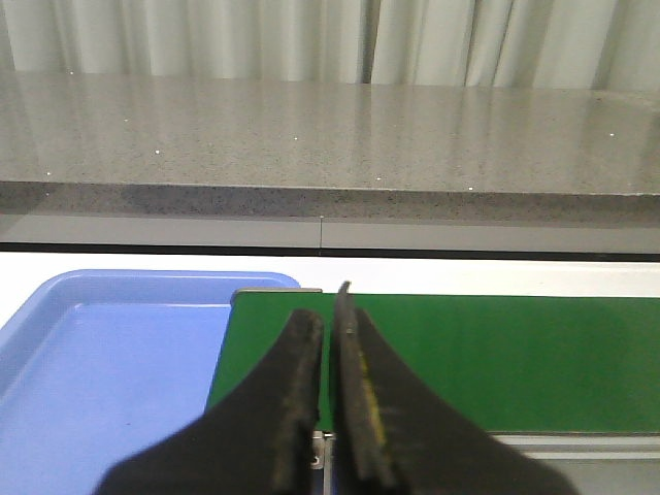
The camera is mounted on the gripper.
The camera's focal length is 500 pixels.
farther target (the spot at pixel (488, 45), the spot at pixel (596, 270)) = The spot at pixel (488, 45)
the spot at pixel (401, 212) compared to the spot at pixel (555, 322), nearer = The spot at pixel (555, 322)
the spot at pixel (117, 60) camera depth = 113.2 cm
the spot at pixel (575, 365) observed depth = 36.9 cm
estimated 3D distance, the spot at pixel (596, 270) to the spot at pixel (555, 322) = 25.0 cm
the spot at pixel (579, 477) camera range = 33.9 cm
